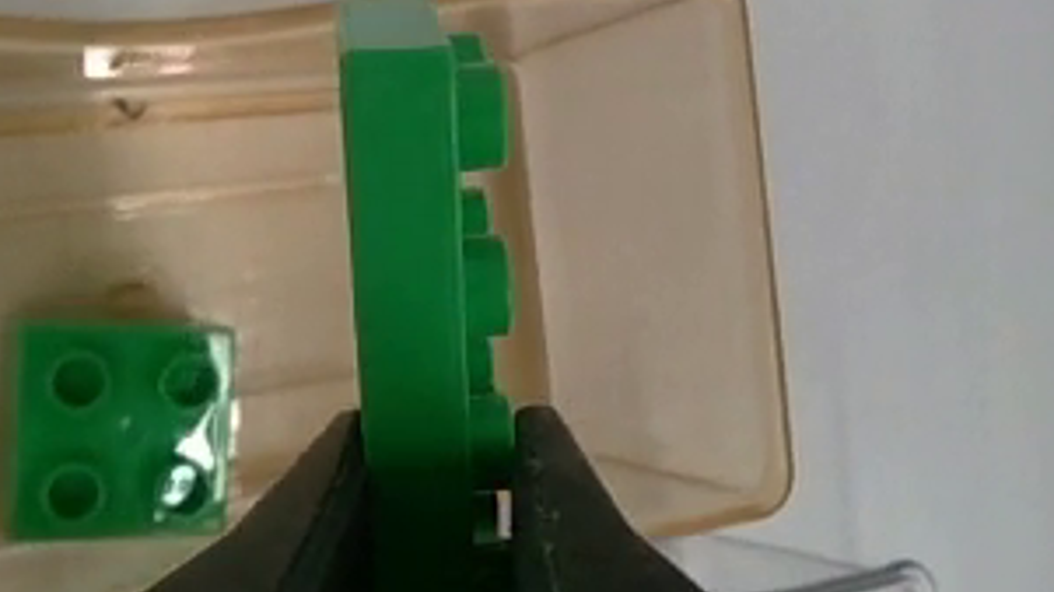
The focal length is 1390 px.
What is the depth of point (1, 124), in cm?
21.6
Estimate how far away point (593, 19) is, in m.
0.265
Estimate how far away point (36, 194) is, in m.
0.218
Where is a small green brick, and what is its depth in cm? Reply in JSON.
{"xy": [124, 404], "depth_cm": 20.5}
